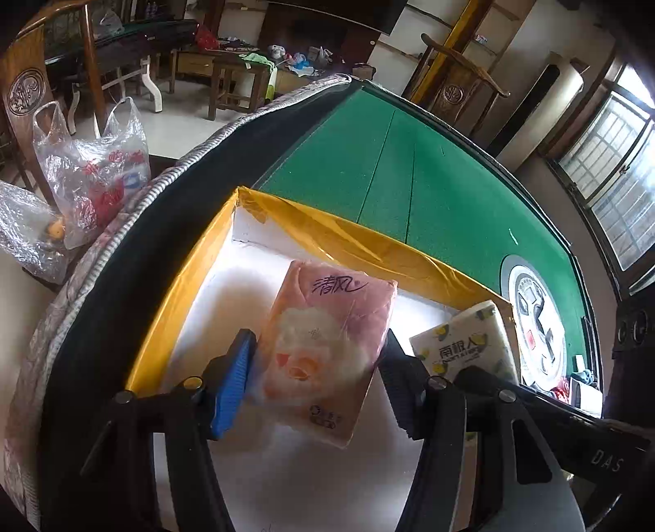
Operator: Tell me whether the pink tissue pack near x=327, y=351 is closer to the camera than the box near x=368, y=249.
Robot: Yes.
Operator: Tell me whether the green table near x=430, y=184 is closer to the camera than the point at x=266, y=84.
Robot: Yes.
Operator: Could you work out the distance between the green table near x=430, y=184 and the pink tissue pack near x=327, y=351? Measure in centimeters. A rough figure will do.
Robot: Approx. 27 centimeters.
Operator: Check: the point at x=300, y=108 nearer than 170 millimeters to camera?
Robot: No.
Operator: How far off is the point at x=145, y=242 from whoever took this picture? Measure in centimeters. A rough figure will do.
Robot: Approx. 13 centimeters.
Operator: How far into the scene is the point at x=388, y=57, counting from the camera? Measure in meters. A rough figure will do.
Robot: Approx. 1.52 meters.
